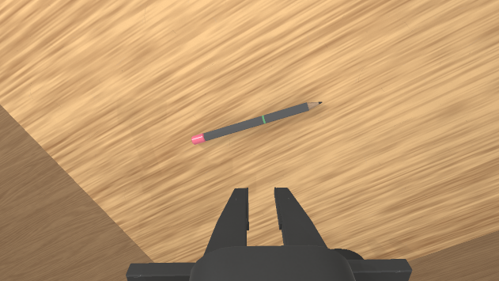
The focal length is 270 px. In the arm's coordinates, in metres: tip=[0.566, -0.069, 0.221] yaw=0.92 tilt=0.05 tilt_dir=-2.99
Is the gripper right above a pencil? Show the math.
Pencil: at (254, 122)
Going straight down, the gripper lands at: (258, 112)
Gap right in the image ~ -0.005 m
Gap up in the image ~ -0.008 m
Image right, in the arm's axes = (cos(yaw), sin(yaw)) = (cos(0.92), sin(0.92)) = (0.606, 0.796)
Image up, in the arm's axes = (-sin(yaw), cos(yaw)) = (-0.796, 0.606)
Move = gap right * image right + gap up * image up = -0.005 * (0.606, 0.796) + (-0.008) * (-0.796, 0.606) = (0.003, -0.009) m
Goal = tip + move = (0.566, -0.069) + (0.003, -0.009) = (0.569, -0.078) m
Length of the move = sqrt(0.003**2 + (-0.009)**2) = 0.009 m
Lined up (within 0.02 m)? 0.009 < 0.02, so yes
